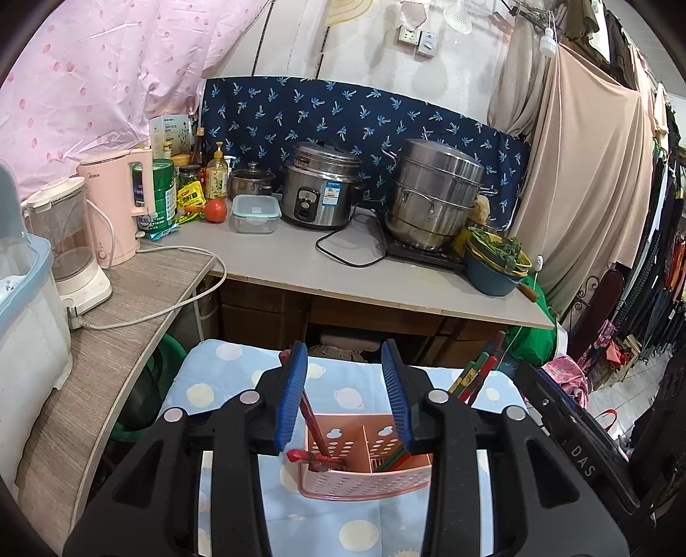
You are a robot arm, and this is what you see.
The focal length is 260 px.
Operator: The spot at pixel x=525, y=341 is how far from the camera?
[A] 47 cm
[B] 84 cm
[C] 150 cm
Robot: [B]
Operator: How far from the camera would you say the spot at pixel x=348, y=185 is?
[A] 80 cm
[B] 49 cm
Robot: [A]
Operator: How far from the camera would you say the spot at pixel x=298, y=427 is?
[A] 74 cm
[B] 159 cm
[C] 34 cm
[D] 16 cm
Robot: [C]
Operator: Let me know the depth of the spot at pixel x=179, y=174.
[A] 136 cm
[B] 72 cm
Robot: [B]
